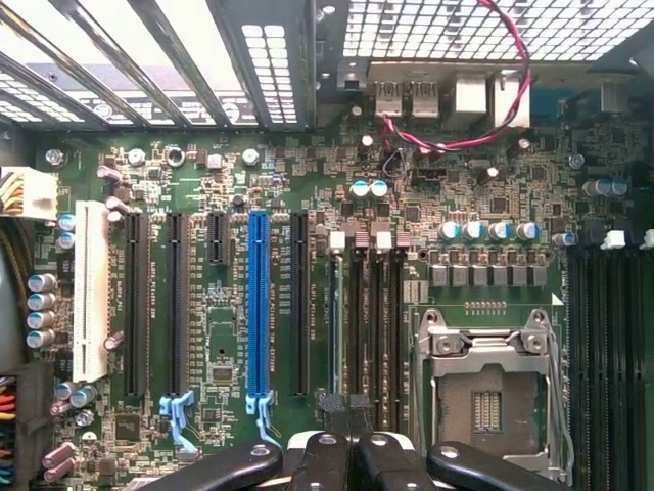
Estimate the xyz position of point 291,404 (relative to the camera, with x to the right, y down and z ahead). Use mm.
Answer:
(-18, 78, 204)

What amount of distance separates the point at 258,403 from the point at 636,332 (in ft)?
0.650

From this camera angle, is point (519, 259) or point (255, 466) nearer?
point (255, 466)

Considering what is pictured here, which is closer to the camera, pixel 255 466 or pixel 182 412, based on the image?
pixel 255 466

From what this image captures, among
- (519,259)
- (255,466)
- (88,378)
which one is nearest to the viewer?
(255,466)

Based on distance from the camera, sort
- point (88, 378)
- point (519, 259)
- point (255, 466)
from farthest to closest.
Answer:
point (519, 259)
point (88, 378)
point (255, 466)

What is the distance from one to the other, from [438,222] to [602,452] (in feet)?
0.474

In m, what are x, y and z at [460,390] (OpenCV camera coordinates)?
(0.068, 0.071, 0.204)

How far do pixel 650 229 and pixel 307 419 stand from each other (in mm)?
194

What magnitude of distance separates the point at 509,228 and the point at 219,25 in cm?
16.0

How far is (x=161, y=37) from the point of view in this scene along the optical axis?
121 millimetres

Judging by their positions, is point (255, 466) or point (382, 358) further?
point (382, 358)

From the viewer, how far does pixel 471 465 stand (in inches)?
3.24

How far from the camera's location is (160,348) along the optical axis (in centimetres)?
20.3

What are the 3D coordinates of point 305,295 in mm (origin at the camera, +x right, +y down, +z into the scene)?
(-11, 22, 201)

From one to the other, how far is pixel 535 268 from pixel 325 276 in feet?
0.351

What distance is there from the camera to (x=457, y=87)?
18.2 cm

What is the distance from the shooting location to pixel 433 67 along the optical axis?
17.8 cm

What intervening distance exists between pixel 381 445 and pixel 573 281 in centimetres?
16.3

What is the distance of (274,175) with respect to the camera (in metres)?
0.208

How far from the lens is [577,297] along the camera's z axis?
20.6 cm

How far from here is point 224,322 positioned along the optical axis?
8.06 inches

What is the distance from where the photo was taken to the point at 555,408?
0.205 m
